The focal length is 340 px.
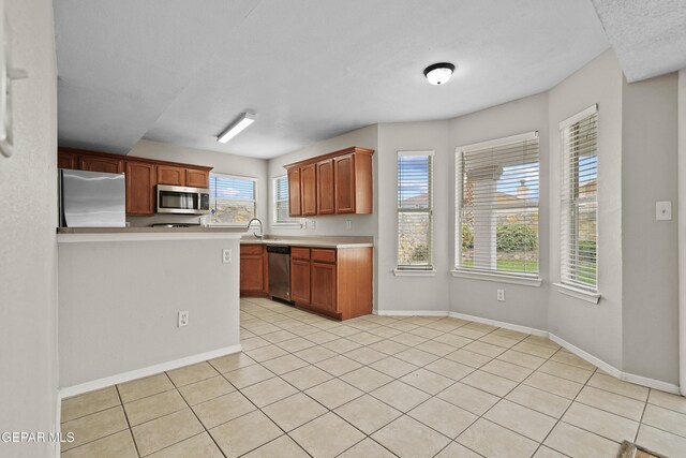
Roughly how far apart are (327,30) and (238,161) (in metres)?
4.41

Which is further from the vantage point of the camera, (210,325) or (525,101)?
(525,101)

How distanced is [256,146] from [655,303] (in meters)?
5.37

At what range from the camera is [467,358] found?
119 inches

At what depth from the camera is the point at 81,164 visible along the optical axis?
4504 mm

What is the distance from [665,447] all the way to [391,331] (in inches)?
90.3

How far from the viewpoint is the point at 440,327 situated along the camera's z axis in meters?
3.95

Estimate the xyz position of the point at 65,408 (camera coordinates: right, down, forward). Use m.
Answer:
(-1.76, 1.14, 2.19)

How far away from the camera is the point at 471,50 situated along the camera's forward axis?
2.78 metres

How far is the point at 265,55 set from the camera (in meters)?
2.83

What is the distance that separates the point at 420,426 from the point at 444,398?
392mm

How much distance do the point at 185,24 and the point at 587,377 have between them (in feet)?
12.2

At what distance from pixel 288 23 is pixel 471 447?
9.37 ft

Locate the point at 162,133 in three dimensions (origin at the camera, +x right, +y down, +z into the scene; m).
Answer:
(-2.63, -1.39, 5.01)

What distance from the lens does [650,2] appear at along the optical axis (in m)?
1.77

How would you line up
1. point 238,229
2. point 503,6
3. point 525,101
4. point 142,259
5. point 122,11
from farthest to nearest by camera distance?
point 525,101 > point 238,229 > point 142,259 > point 503,6 > point 122,11

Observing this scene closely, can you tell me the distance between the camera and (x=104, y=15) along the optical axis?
189 centimetres

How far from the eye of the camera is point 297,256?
4.95m

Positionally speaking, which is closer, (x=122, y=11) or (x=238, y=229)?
(x=122, y=11)

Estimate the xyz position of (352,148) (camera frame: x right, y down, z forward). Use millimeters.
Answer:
(120, -1057, 4523)

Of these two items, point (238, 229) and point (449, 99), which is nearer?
point (238, 229)

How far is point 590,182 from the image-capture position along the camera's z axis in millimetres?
3068

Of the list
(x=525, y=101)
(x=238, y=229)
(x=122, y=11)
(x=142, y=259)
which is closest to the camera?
(x=122, y=11)
